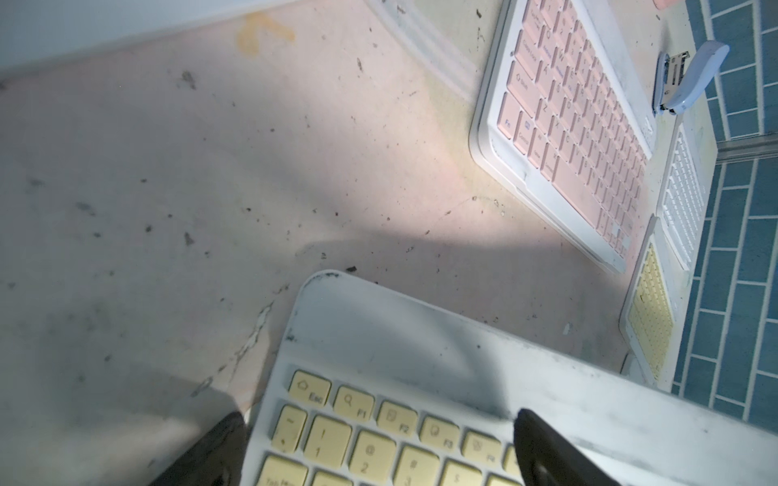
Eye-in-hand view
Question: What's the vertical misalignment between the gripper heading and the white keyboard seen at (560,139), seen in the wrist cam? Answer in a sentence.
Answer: Measured in the wrist cam image, the white keyboard seen at (560,139)'s vertical distance from the end effector's aim line is 7 cm up.

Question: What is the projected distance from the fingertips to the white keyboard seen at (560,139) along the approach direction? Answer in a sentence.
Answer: Along the tool axis, the white keyboard seen at (560,139) sits beyond the tool tip by 13 cm.

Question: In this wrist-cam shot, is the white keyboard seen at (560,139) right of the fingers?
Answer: yep

